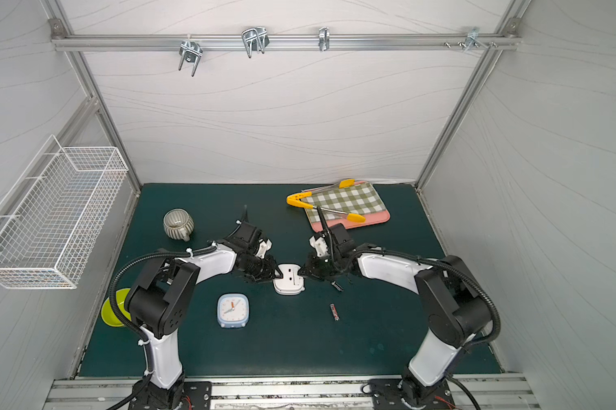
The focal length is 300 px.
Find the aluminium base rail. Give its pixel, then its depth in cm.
(64, 401), 75.8 cm
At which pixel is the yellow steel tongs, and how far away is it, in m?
(293, 199), 1.153 m
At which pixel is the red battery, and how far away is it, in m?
(333, 308), 0.892 m
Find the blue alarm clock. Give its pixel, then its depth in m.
(233, 309), 0.866 m
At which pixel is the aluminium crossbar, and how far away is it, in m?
(259, 40), 0.751 m
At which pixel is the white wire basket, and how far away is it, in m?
(45, 229), 0.696 m
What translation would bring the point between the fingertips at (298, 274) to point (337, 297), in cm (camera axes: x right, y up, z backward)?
12.5, -7.4, -0.8
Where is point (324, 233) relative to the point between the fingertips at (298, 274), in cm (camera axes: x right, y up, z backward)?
5.5, 13.8, 14.5
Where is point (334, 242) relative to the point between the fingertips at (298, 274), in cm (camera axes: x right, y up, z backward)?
7.8, 11.7, 16.2
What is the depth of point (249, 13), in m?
0.79
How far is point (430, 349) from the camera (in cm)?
58.1
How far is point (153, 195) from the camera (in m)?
1.21
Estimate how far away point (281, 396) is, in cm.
76.1
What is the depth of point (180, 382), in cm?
66.7
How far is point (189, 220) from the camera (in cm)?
103.3
